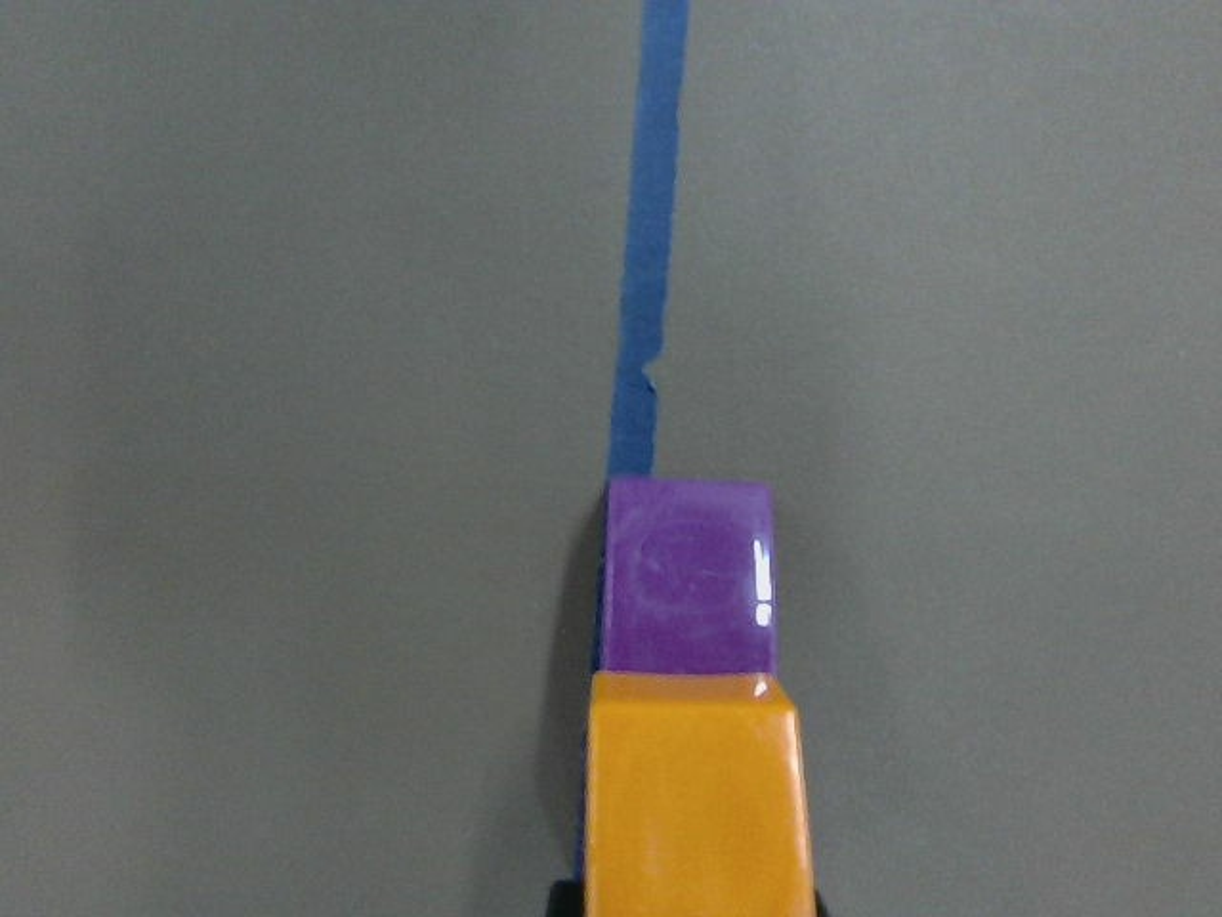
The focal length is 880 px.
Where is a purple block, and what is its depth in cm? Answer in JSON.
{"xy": [690, 591], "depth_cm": 16.6}
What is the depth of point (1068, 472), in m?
0.192
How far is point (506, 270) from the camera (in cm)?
19.0
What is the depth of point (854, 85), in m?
0.192
